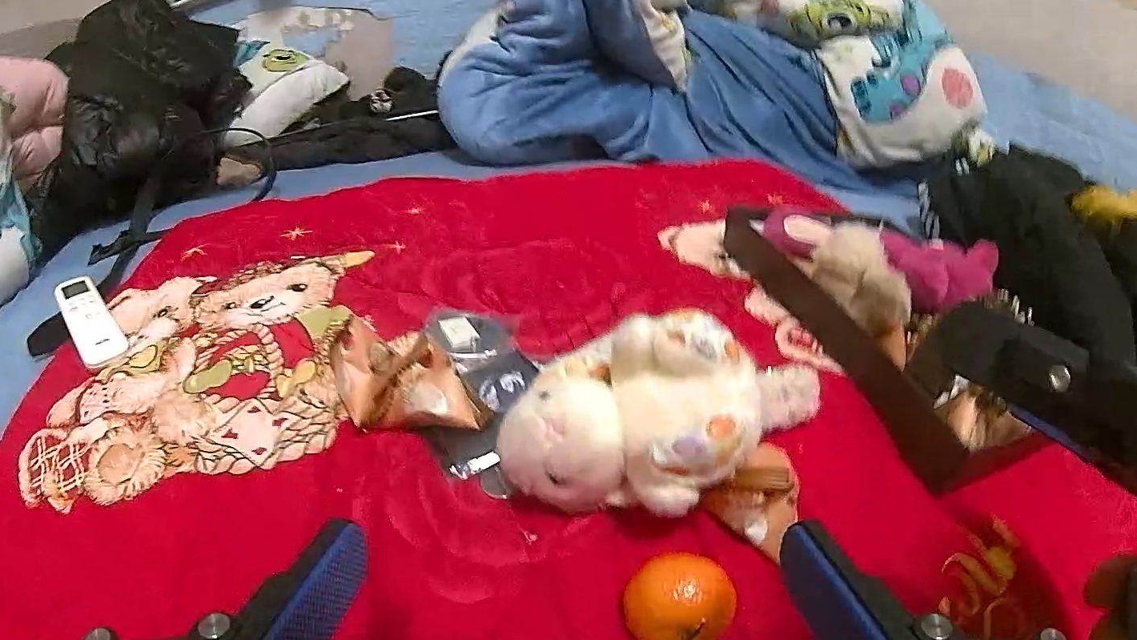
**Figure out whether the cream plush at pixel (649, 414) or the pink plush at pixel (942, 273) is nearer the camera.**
The cream plush

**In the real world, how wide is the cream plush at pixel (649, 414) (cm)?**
Around 9.7 cm

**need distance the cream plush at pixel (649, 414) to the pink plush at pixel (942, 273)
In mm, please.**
Around 303 mm

